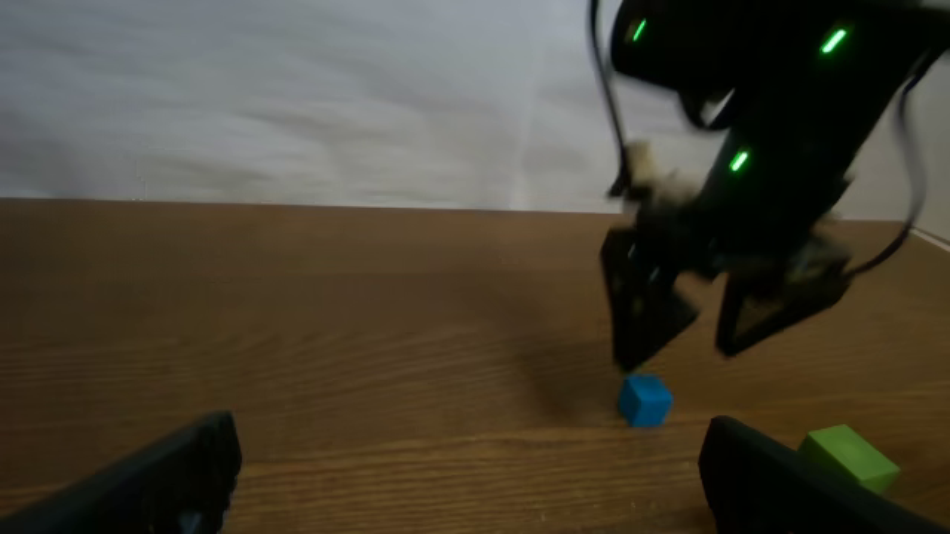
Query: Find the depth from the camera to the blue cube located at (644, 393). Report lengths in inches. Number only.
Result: 14
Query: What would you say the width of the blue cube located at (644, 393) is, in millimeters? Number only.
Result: 36
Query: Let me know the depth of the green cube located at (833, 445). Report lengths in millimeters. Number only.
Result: 293
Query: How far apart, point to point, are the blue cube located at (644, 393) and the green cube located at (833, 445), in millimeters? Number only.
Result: 112
